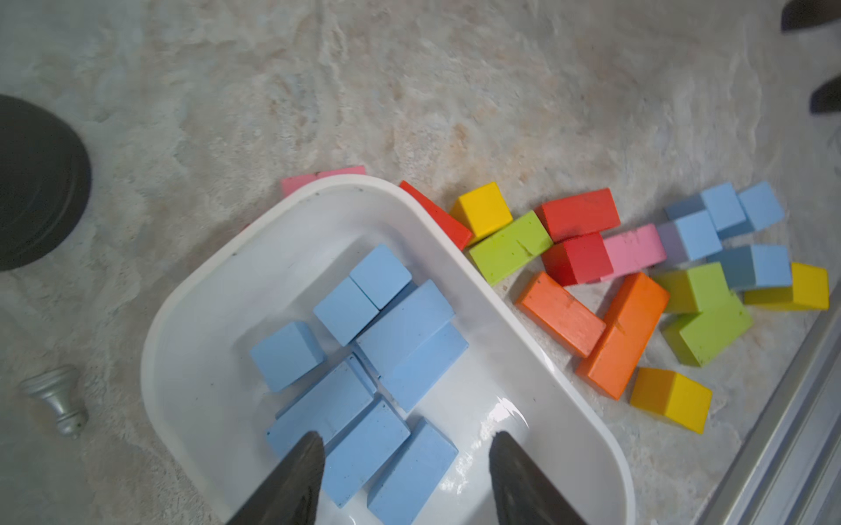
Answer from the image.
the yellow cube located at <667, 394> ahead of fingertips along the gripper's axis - 0.080 m
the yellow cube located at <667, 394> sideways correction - 0.175 m right
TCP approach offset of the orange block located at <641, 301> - 0.122 m
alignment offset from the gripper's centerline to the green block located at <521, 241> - 0.082 m right, 0.013 m up
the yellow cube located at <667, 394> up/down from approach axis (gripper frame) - 0.068 m down
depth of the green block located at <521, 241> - 0.213 m
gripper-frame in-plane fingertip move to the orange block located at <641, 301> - 0.172 m right, 0.025 m down
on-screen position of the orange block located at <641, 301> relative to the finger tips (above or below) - above
